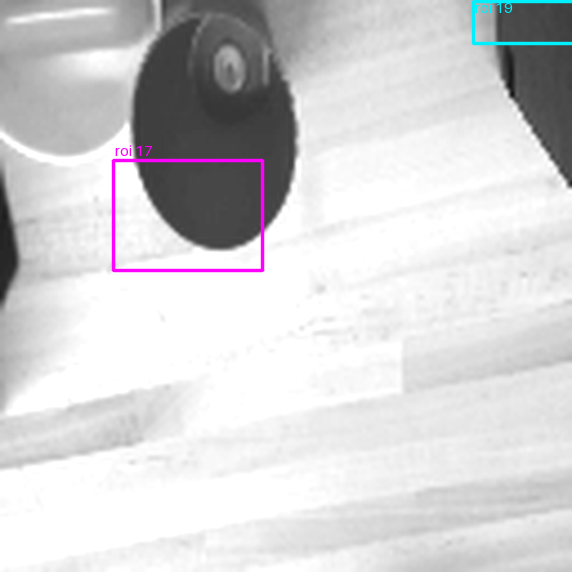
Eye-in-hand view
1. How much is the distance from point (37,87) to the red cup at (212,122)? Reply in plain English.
The distance from point (37,87) to the red cup at (212,122) is 107 mm.
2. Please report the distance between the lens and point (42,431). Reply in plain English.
Point (42,431) is at a depth of 404 mm.
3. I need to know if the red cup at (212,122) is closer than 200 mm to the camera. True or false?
false
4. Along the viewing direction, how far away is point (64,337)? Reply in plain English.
The distance between the lens and point (64,337) is 380 mm.
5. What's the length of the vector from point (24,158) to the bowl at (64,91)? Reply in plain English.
The vector from point (24,158) to the bowl at (64,91) has a length of 40 mm.
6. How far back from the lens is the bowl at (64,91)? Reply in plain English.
The distance from the camera to the bowl at (64,91) is 347 mm.
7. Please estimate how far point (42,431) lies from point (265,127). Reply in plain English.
Point (42,431) and point (265,127) are 234 mm apart.
